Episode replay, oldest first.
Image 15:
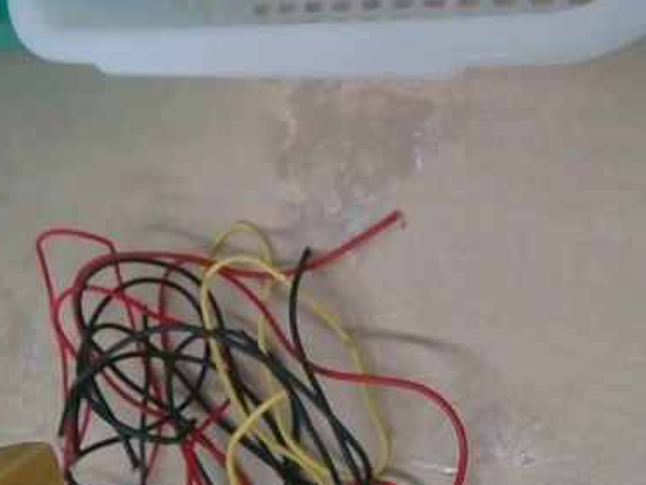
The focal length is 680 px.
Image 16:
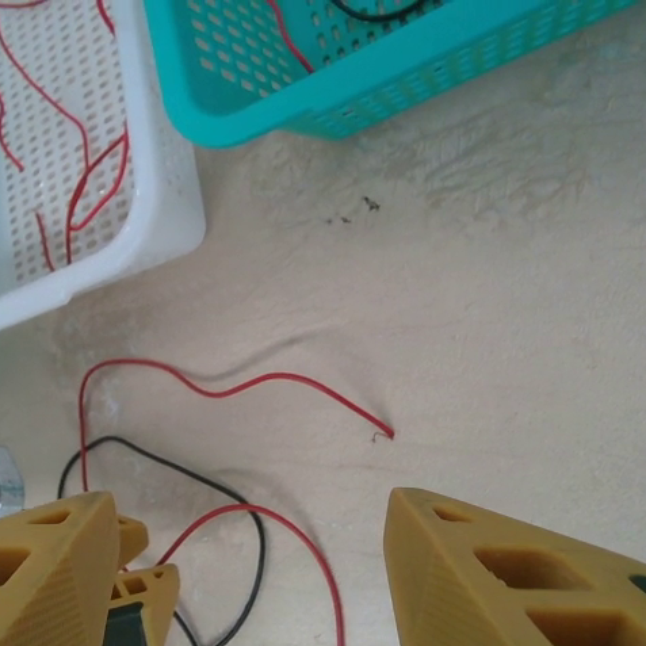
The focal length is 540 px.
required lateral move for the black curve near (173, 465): Left.
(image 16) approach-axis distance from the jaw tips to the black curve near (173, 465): 7 inches.
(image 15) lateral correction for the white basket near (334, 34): Left.
